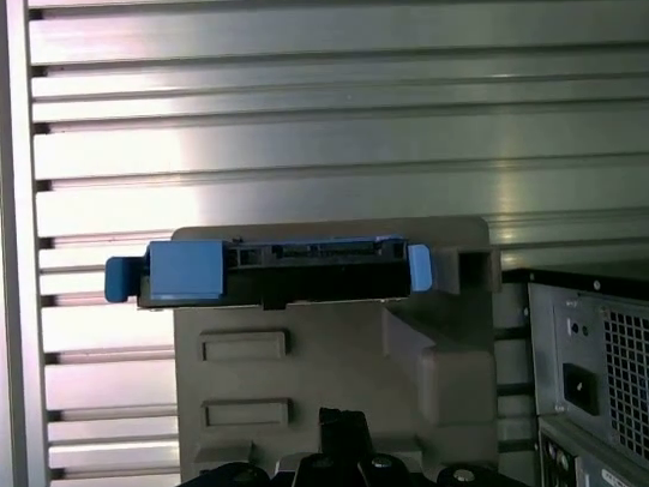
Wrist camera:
camera distance: the spot at (x=431, y=415) less than the spot at (x=413, y=439)? True or false? Answer: True
Taking depth into account, what's the distance between the spot at (x=413, y=439) and the spot at (x=572, y=8) in meters? Number only. Answer: 0.323
the depth at the spot at (x=83, y=259) in meters? Number only. Answer: 0.322
Which object has the greater depth, the spot at (x=614, y=53) or the spot at (x=352, y=294)? Answer: spot at (x=614, y=53)
The spot at (x=83, y=259) from the spot at (x=82, y=88), distance in meters? Number only. Answer: 0.119
How far back from the lens is the spot at (x=572, y=8) in meters? Number only. Answer: 0.338
